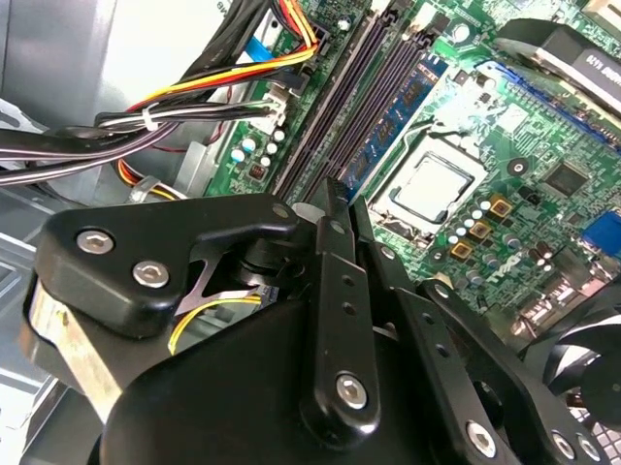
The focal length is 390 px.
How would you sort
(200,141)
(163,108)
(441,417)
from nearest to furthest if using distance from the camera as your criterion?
1. (441,417)
2. (163,108)
3. (200,141)

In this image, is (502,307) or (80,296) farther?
(502,307)

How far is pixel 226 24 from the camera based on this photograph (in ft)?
0.485

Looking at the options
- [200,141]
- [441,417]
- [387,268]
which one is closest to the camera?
[441,417]

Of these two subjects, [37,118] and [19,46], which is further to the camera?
[37,118]

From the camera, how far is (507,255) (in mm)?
260

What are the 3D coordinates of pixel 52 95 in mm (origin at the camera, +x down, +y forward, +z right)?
(-84, 239, -161)

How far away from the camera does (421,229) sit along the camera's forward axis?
0.246m

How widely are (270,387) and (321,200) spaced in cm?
9.8

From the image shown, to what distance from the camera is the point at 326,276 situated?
0.093 m

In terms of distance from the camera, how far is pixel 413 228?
0.815ft

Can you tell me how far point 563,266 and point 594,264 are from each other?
18mm

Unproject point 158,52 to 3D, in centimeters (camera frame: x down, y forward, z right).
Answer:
(-10.3, 22.2, -8.8)

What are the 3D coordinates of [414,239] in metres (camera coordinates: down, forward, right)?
(0.007, 0.254, 0.070)

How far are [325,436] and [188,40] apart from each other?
0.222 metres

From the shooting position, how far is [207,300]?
0.344 feet

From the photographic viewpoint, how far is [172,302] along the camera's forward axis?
7.2 centimetres

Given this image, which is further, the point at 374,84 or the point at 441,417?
the point at 374,84

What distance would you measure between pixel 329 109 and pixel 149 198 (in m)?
0.117

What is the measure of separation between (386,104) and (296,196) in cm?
7.5

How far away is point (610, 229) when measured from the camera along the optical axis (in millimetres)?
232

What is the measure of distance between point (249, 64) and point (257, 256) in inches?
3.66

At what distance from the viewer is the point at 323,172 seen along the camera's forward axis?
231 mm
